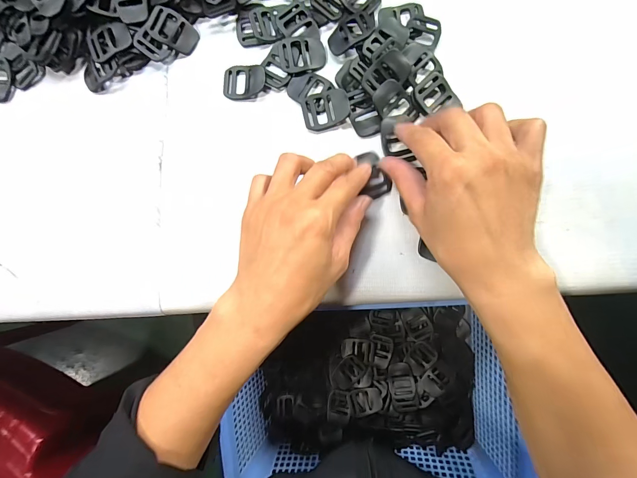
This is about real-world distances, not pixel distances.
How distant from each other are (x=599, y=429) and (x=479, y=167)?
16.7 cm

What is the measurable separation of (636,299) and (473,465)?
17.09 inches

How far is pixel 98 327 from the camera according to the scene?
1043 mm

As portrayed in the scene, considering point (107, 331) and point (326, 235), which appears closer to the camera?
point (326, 235)

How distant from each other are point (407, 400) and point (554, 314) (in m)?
0.227

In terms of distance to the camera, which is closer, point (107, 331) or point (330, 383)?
point (330, 383)

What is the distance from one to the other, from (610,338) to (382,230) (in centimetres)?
61.5

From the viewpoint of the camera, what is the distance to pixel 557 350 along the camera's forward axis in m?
0.187

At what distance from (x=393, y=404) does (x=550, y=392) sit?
8.16 inches

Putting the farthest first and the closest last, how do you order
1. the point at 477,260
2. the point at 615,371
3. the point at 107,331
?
the point at 107,331, the point at 615,371, the point at 477,260

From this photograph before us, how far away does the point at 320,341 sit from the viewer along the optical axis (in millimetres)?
379

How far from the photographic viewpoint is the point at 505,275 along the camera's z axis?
0.604 ft

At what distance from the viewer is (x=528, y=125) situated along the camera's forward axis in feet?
0.641

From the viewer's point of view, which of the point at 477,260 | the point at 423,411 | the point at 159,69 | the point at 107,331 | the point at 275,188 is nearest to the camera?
the point at 477,260

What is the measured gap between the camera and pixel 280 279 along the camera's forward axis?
19.3cm

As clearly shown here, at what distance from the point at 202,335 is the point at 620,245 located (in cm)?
31.1

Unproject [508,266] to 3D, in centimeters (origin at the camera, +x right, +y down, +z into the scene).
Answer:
(11.1, 1.6, 18.5)

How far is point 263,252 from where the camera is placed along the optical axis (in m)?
0.198

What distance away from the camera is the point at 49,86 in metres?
0.294

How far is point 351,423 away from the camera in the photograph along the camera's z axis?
1.203 ft

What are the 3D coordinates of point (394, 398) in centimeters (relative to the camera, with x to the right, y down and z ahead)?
(8.7, 18.4, 36.5)

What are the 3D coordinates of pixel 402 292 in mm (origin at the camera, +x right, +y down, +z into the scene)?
(67, 43, 251)

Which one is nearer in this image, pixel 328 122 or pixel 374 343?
pixel 328 122
